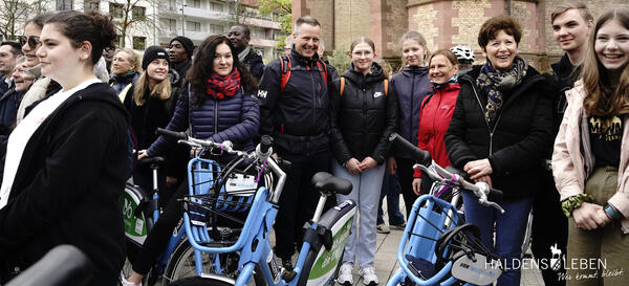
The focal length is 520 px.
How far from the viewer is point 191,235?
3182mm

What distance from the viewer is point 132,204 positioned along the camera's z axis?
13.8 feet

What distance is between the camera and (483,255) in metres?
2.60

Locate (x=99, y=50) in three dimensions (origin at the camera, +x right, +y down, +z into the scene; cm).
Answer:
(-99, -43, 240)

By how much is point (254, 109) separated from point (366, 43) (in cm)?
119

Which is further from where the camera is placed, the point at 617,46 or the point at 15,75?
the point at 15,75

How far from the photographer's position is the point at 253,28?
75.1m

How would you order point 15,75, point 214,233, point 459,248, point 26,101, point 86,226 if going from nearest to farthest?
point 86,226 < point 459,248 < point 214,233 < point 26,101 < point 15,75

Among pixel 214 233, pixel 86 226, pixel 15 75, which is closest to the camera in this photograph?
pixel 86 226

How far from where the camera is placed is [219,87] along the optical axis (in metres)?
4.49

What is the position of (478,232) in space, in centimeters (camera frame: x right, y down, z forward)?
(86, 47, 274)

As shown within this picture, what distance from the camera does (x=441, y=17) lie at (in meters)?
17.5

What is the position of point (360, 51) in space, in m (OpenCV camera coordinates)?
(0.41, -0.83, 4.72)

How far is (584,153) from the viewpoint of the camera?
2.71m

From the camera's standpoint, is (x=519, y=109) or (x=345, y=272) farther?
(x=345, y=272)

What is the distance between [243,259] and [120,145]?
1.12m

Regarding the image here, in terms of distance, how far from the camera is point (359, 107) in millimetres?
4734

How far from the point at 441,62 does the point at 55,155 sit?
136 inches

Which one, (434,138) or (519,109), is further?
(434,138)

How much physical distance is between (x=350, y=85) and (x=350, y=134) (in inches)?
17.9

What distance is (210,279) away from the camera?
294 cm

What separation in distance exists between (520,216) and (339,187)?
47.6 inches

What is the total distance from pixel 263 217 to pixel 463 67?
3238mm
